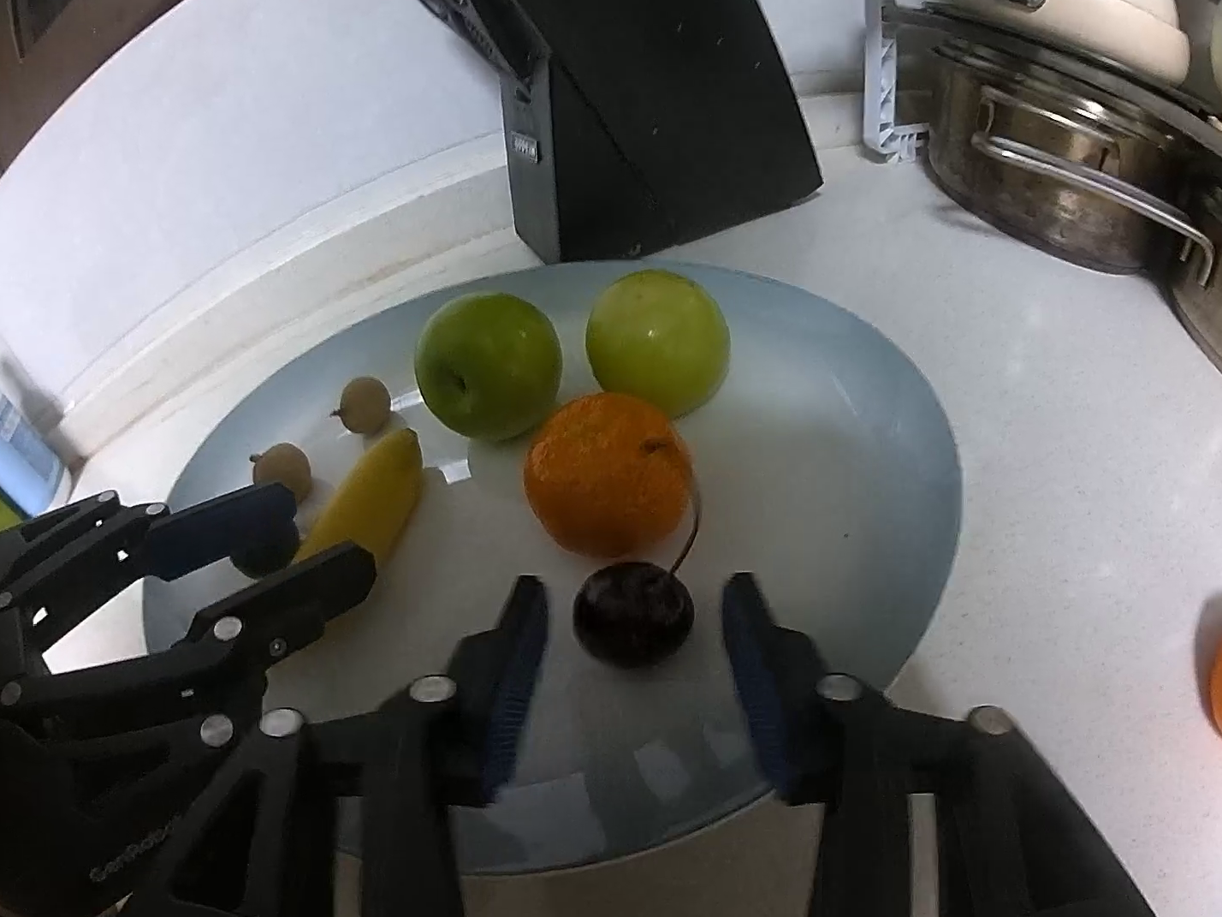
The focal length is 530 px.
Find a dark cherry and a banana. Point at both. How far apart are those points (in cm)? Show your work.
Dark cherry: pixel (632, 611), depth: about 11.6 cm
Banana: pixel (370, 508), depth: about 15.1 cm
Gap in the image plane: about 8.5 cm
Depth gap = 15.1 - 11.6 = 3.5 cm
Distance = sqrt(gap in the image plane^2 + depth gap^2) = sqrt(8.5^2 + 3.5^2) = 9.2 cm
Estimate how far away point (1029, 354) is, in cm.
18.4
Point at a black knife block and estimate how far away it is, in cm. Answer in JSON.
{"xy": [656, 125], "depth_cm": 21.2}
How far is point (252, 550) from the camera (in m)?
0.145
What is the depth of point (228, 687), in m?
0.072
